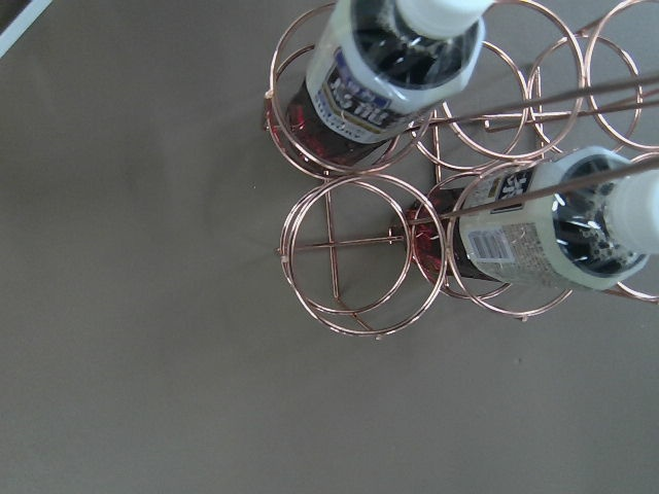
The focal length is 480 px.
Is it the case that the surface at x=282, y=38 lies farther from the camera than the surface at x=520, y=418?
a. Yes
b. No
b
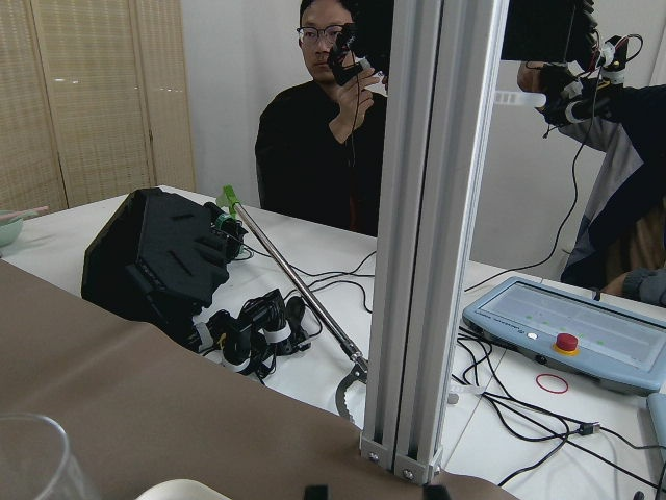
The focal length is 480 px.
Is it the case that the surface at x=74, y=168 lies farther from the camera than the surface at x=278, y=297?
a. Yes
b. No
a
